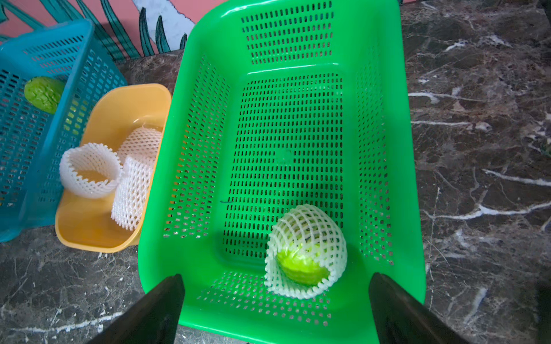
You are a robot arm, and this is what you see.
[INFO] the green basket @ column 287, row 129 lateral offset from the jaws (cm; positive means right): +2.1
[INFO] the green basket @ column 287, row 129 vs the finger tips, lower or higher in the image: higher
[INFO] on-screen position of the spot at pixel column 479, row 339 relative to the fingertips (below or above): below
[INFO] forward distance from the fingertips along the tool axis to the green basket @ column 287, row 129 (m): 0.243
